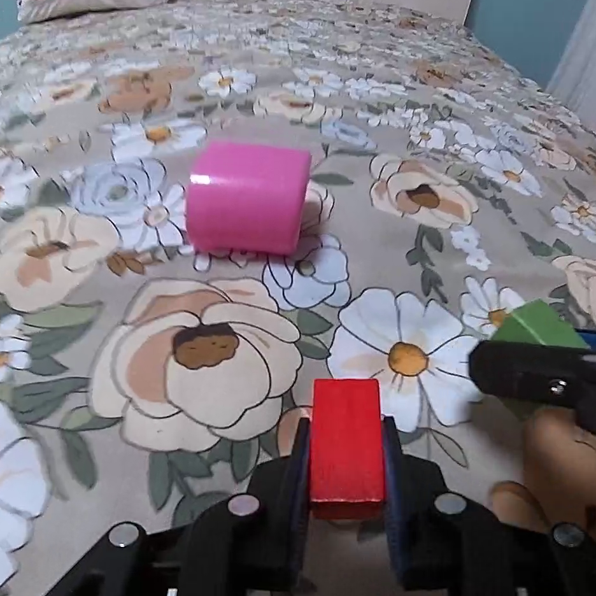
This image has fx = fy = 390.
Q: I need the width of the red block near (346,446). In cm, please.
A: approximately 2.0 cm
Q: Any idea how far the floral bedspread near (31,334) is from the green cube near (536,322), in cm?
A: approximately 20.7 cm
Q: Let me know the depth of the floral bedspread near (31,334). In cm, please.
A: approximately 13.5 cm
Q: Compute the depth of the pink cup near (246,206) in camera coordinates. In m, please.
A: approximately 0.165 m
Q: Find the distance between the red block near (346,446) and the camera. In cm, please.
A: approximately 10.5 cm
